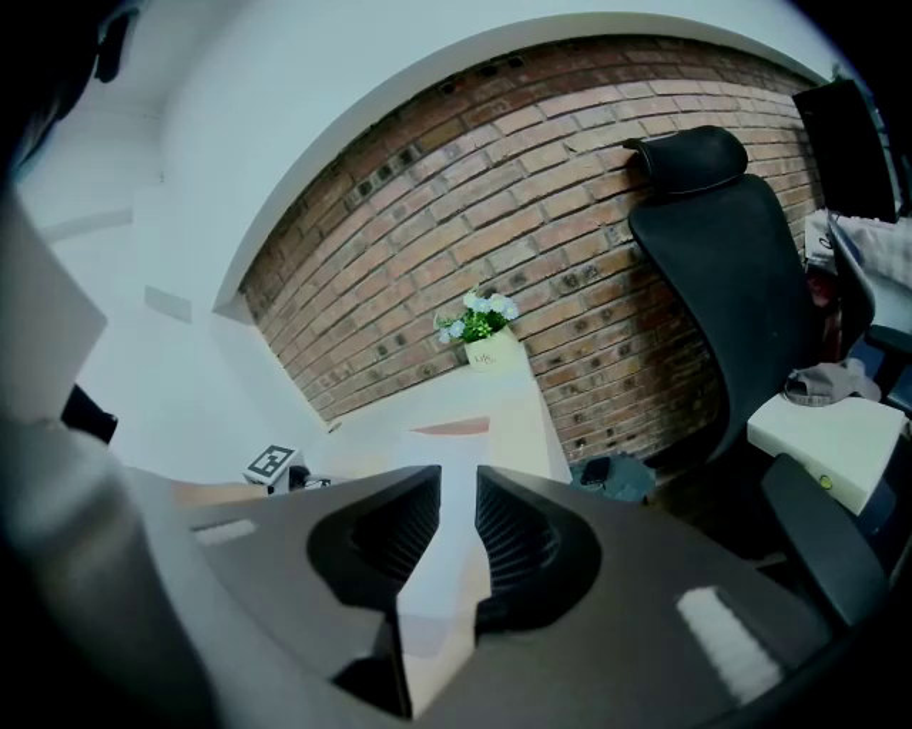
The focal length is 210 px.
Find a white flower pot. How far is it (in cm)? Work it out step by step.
Position in the image: (495, 353)
Edge pixels: (469, 363), (517, 342)
Apparent size = √((517 - 469)² + (363 - 342)²) = 52 px
Physical size ≈ 12.0 cm
Distance from the camera = focal length · physical size / apparent size = 210 · 12.0 / 52 = 48.5 cm
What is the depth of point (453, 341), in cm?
58.9
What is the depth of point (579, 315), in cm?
49.8
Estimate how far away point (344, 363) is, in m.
0.695
